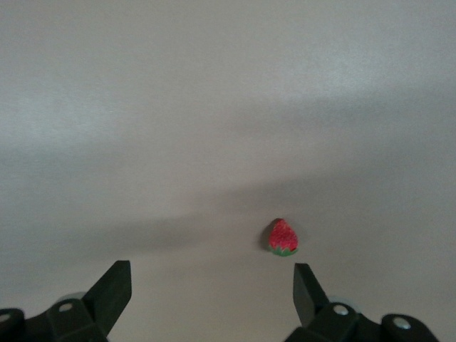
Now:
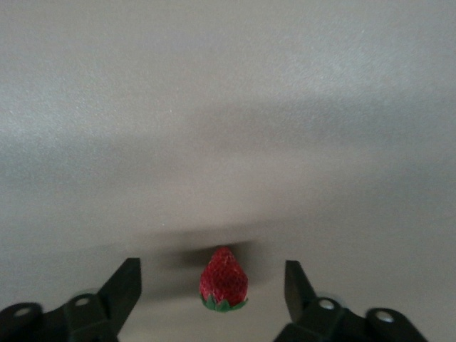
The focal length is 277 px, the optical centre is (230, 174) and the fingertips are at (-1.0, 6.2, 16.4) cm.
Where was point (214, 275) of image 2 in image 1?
[279, 234]
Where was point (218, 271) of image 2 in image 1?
[281, 232]
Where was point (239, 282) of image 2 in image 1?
[294, 238]
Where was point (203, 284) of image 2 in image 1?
[272, 239]
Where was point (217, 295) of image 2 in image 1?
[282, 246]
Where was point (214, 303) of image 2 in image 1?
[280, 250]
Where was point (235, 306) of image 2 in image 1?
[292, 252]
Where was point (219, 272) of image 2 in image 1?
[282, 233]
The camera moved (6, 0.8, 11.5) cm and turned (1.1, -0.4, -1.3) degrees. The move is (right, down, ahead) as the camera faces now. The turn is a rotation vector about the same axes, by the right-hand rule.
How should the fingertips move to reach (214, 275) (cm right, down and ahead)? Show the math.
Match in image 1: (279, 234)
Lens distortion: small
With the camera's turn undone = (279, 234) rotated by (-1.1, 0.4, 1.3) degrees = (280, 241)
Disparity in x = 280 - 214 = 66 px
Pixels from centre = 280 - 230 = 50 px
Depth = (focal length * move right - pixels from centre * move ahead) / disparity = (277 * 6 - 50 * 11.5) / 66 = (1662 - 575) / 66 = 1087 / 66 = 16.5 cm
Right of the camera = (x - centre x) * depth / focal length = (214 - 230) * 16.5 / 277 = -1.0 cm
Down from the camera = (y - centre y) * depth / focal length = (275 - 174) * 16.5 / 277 = 6.0 cm
From the fingertips = (right, down, depth) - fingertips = (-1.0, 6.0, 16.5) - (-1.0, 6.2, 16.4) = (0.0, -0.2, 0.1) cm
Between the fingers? yes
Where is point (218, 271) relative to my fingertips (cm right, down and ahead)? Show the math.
Match in image 1: (281, 232)
Lens distortion: small
With the camera's turn undone = (281, 232) rotated by (-1.1, 0.4, 1.3) degrees = (282, 239)
Disparity in x = 282 - 218 = 64 px
Pixels from centre = 282 - 230 = 52 px
Depth = (focal length * move right - pixels from centre * move ahead) / disparity = (277 * 6 - 52 * 11.5) / 64 = (1662 - 598) / 64 = 1064 / 64 = 16.6 cm
Right of the camera = (x - centre x) * depth / focal length = (218 - 230) * 16.6 / 277 = -0.7 cm
Down from the camera = (y - centre y) * depth / focal length = (271 - 174) * 16.6 / 277 = 5.8 cm
From the fingertips = (right, down, depth) - fingertips = (-0.7, 5.8, 16.6) - (-1.0, 6.2, 16.4) = (0.3, -0.4, 0.2) cm
Between the fingers? yes
